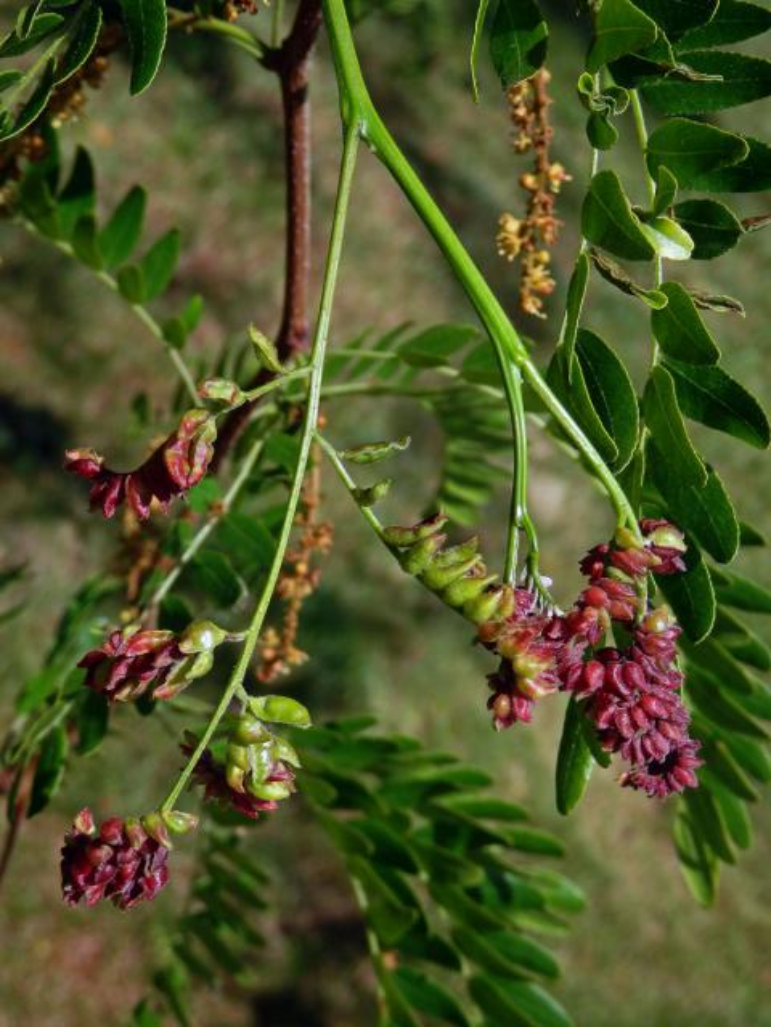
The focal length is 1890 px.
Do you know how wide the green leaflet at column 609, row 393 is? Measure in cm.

0.8 centimetres.

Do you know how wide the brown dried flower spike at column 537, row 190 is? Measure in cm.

1.2 centimetres.

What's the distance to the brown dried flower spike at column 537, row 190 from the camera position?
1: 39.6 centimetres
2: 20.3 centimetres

1

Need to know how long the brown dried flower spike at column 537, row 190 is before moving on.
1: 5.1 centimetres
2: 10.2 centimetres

1

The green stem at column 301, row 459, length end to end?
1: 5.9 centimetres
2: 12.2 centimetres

2

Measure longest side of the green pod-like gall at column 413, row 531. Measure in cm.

1.1 centimetres.

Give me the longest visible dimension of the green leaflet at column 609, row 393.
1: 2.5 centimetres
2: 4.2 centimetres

1

